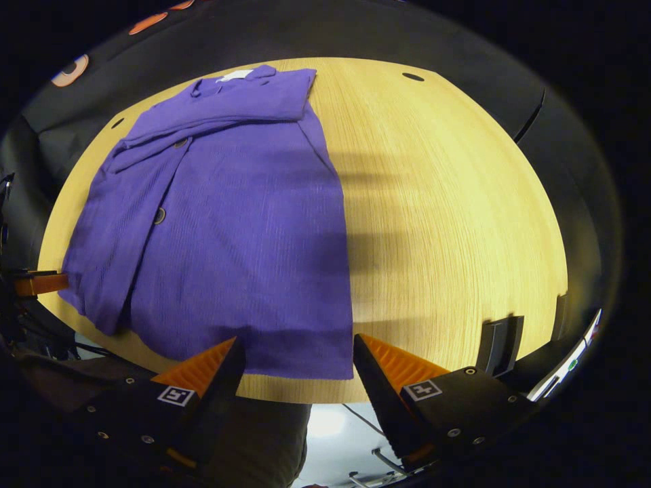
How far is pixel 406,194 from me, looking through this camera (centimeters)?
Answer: 20.7
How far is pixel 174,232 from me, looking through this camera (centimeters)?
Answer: 17.0
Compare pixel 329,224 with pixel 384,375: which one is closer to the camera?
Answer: pixel 384,375
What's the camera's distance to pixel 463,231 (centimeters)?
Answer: 19.7
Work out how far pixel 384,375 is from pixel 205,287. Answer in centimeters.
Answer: 15.3
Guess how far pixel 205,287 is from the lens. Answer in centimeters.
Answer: 15.9
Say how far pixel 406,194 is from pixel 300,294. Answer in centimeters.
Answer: 15.0
